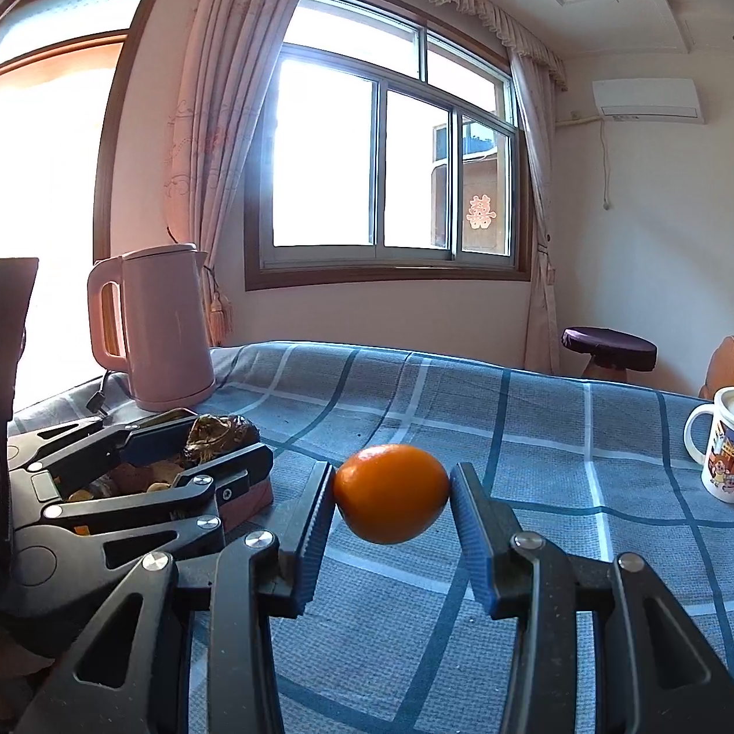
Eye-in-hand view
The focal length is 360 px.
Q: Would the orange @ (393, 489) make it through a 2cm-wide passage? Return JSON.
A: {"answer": false}
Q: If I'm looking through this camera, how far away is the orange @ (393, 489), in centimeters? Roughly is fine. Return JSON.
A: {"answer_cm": 10}
